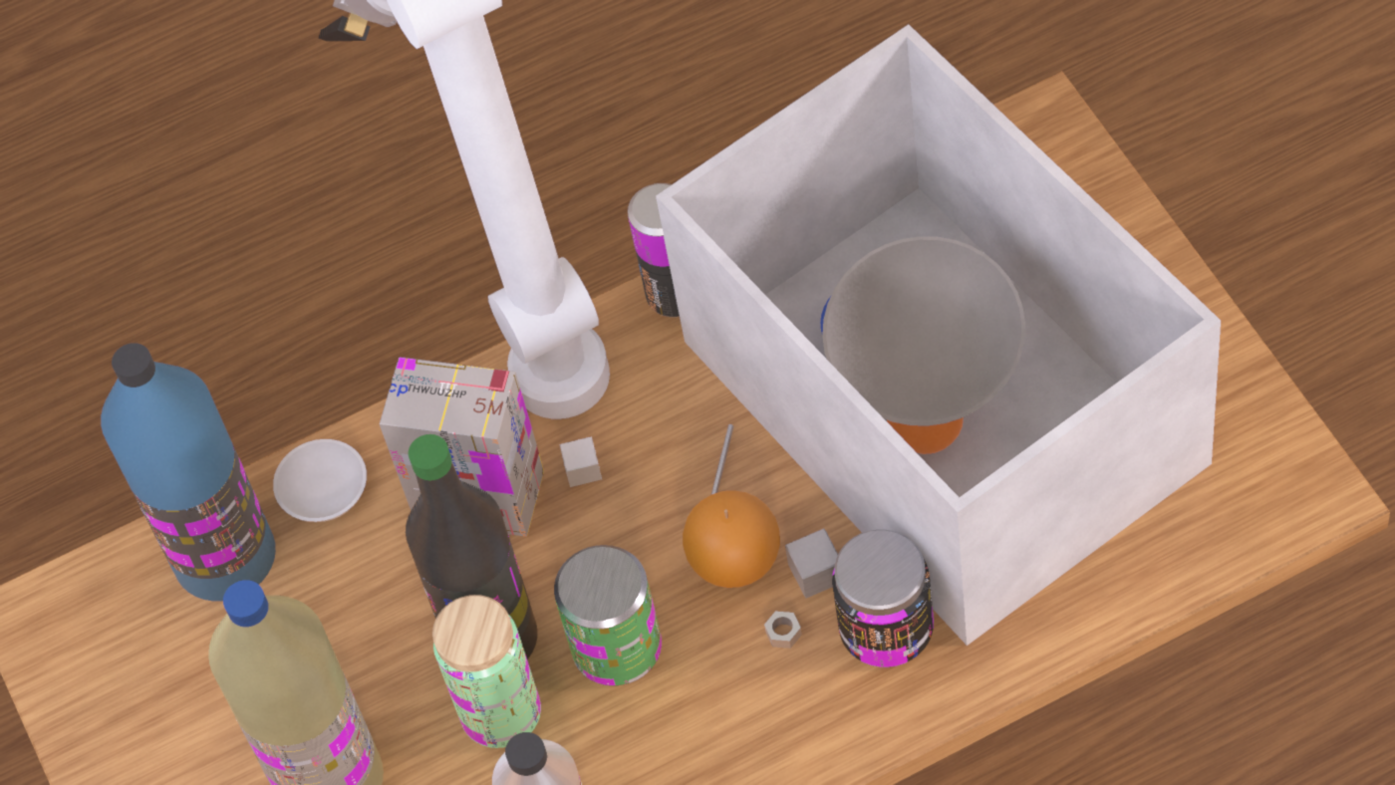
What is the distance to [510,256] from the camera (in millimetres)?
2586

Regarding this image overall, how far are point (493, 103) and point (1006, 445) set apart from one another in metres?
0.542

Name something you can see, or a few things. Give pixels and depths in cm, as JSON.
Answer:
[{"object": "can", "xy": [608, 615], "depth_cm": 252.2}, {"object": "hex key", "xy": [722, 459], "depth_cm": 270.6}]

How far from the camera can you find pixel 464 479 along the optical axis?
8.616 ft

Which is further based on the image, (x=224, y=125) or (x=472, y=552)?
(x=224, y=125)

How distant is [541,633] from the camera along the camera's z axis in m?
2.644

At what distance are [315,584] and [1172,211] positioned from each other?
1373mm

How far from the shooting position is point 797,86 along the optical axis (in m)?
3.842

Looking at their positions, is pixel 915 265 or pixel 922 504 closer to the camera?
pixel 922 504

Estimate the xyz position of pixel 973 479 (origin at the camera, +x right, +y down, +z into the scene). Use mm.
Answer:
(228, 72, 2674)

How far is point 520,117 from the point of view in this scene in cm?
386.0

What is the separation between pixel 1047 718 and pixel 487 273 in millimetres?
857

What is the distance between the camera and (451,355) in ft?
12.119

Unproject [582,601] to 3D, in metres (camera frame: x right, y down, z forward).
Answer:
(-0.090, 0.163, 2.530)

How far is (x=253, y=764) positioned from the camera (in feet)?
8.559

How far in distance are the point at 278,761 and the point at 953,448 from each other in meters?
0.623

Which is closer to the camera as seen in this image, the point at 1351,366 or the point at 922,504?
the point at 922,504

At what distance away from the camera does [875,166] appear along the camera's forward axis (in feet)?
9.050
